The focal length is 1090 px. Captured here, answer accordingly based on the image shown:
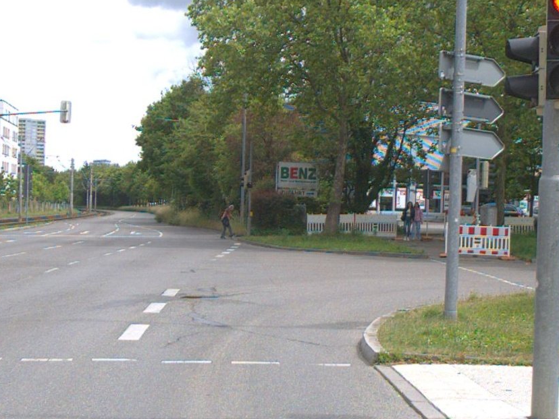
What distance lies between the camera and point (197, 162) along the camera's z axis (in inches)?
2728

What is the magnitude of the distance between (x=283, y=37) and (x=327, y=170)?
8177 mm

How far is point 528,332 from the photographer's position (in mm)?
12806

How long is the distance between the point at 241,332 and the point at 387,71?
94.4 ft

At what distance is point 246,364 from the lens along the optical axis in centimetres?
1093

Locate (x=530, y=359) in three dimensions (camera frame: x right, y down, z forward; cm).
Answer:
(253, 145, 1107)

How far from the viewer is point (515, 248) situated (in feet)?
128

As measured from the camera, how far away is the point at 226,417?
26.6 feet

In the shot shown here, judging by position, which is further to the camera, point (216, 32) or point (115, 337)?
point (216, 32)

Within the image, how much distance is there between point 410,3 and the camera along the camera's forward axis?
43.4 m

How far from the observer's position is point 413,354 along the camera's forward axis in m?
11.0

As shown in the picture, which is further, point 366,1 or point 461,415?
point 366,1

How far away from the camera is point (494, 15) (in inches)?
1712

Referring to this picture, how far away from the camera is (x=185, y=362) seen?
10901 mm

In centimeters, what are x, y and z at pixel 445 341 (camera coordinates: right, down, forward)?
(178, 135, 1174)

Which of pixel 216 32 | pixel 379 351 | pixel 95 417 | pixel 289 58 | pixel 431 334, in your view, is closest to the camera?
pixel 95 417

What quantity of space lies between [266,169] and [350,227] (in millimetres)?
9683

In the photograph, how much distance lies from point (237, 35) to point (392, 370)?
106 ft

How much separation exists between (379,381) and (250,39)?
1276 inches

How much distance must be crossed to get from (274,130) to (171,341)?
39.3 metres

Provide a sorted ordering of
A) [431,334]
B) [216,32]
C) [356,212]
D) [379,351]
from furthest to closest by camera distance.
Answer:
1. [356,212]
2. [216,32]
3. [431,334]
4. [379,351]

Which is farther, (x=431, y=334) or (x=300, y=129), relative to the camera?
(x=300, y=129)

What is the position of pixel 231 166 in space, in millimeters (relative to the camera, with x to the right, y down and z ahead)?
(-2589, -2214, 59528)
